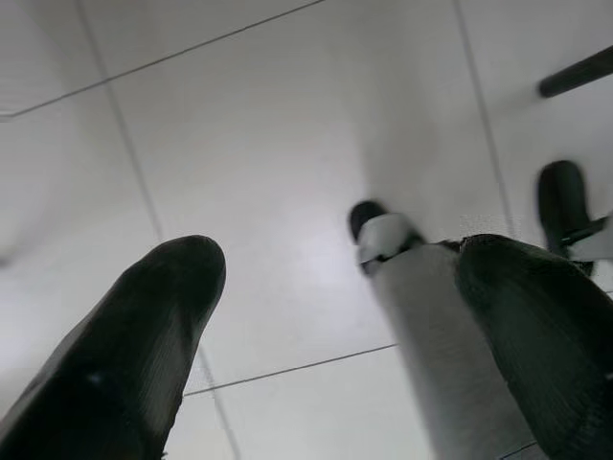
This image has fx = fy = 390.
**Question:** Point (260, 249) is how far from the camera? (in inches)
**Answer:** 25.4 inches

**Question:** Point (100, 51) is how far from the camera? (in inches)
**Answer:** 24.2 inches

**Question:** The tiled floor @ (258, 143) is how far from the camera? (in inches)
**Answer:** 24.5 inches

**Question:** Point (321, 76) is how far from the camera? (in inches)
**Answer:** 23.6 inches

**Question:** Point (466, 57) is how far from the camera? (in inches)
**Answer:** 22.9 inches

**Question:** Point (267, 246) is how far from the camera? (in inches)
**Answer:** 25.3 inches

